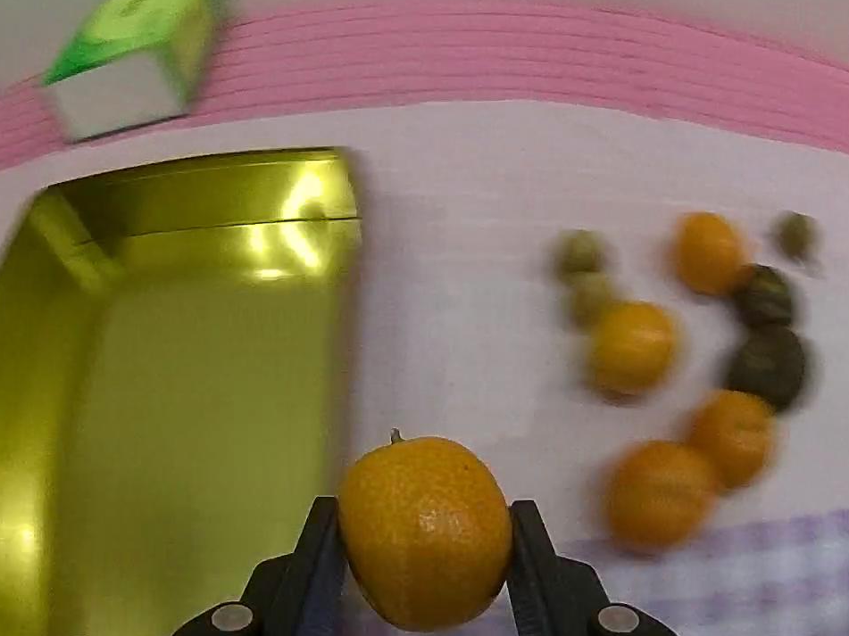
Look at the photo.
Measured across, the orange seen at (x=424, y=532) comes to 3 centimeters.
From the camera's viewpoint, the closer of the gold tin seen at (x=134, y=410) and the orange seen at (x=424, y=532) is the orange.
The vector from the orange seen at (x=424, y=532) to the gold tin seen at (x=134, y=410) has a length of 18 centimeters.
